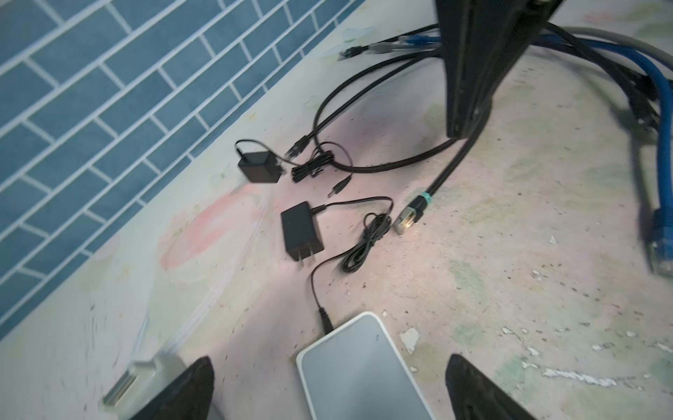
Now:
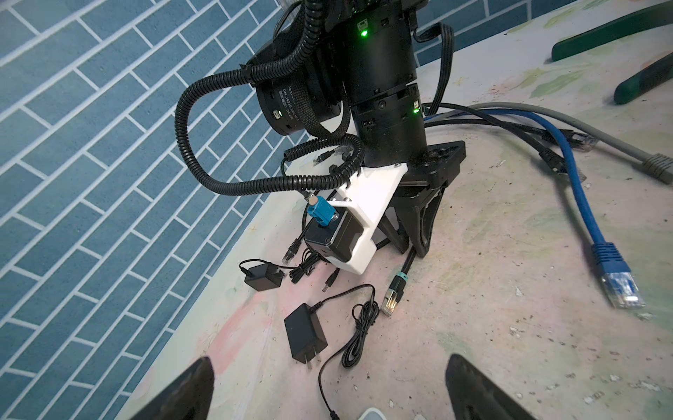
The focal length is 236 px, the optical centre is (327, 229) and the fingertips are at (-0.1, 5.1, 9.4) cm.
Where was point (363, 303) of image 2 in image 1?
[377, 213]
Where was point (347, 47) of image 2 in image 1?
out of view
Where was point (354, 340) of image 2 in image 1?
[359, 248]
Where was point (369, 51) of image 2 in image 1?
out of view
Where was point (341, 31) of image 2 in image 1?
out of view
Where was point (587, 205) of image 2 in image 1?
[669, 166]
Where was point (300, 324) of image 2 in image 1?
[299, 221]
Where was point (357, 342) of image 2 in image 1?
[362, 250]
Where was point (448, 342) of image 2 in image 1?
[460, 271]
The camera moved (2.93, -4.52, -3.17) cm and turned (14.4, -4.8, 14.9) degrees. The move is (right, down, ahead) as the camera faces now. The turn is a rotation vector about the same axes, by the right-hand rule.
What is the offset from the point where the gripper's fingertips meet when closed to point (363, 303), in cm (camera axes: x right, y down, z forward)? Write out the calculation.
Same point in image 1: (377, 213)
Lens distortion: small, but non-square pixels can throw off triangulation
Estimated depth ≈ 27.5 cm
Right of the camera ≈ 4.2 cm
Down from the camera ≈ 8.0 cm
Offset = (right, down, depth) − fingertips = (4.2, 8.0, 27.5) − (-0.1, 5.1, 9.4) = (4.3, 2.9, 18.1) cm
Would the fingertips close on that exact spot? no
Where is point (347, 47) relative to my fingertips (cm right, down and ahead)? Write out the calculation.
Same point in image 1: out of view, so can't triangulate
Estimated depth ≈ 17.8 cm
Right of the camera ≈ 1.5 cm
Down from the camera ≈ -12.9 cm
Offset = (right, down, depth) − fingertips = (1.5, -12.9, 17.8) − (-0.1, 5.1, 9.4) = (1.6, -18.0, 8.4) cm
Would the fingertips close on that exact spot? no
